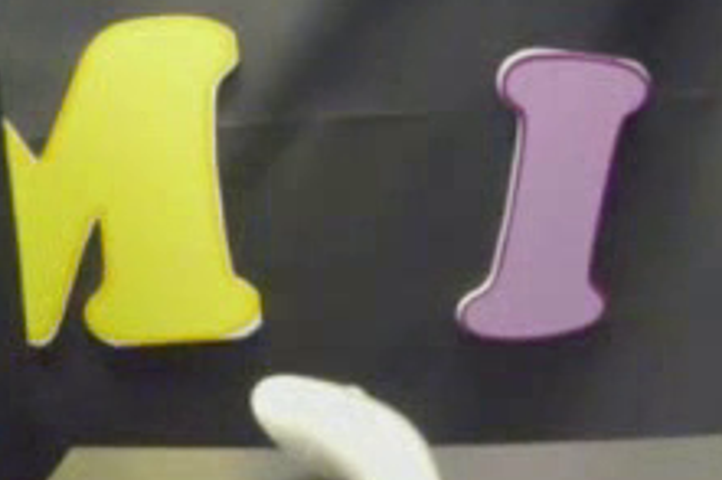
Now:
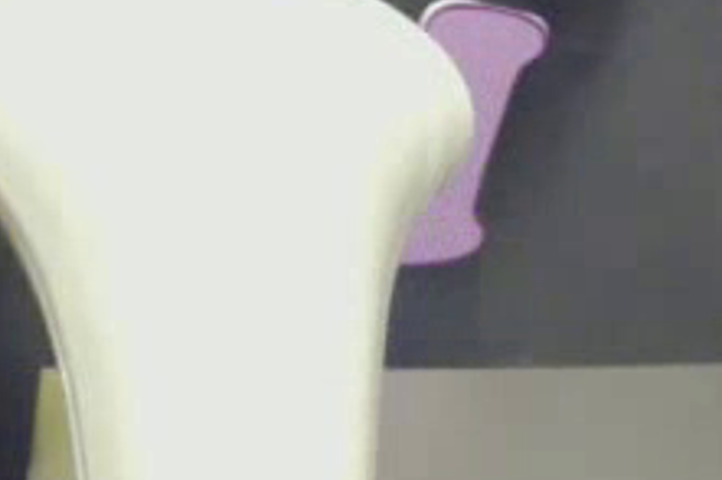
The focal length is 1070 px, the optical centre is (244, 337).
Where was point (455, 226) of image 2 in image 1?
[565, 297]
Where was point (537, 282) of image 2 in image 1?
[657, 356]
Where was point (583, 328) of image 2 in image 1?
out of view
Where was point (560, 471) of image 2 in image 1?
out of view
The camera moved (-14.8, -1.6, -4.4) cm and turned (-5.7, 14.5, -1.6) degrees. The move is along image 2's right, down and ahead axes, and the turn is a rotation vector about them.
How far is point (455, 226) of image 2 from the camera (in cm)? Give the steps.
In image 1: (565, 297)
Lens distortion: too large to triangulate
Depth ≈ 101.0 cm
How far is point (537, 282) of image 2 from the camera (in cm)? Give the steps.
In image 1: (657, 356)
Lens distortion: too large to triangulate
Depth ≈ 104.7 cm
